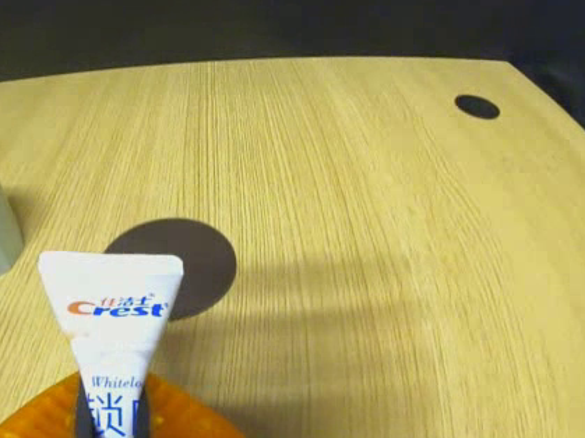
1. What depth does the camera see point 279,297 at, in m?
around 0.288 meters
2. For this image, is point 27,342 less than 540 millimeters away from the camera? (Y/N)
Y
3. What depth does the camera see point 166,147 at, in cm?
around 41.2 centimeters
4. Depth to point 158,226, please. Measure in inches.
around 12.9 inches
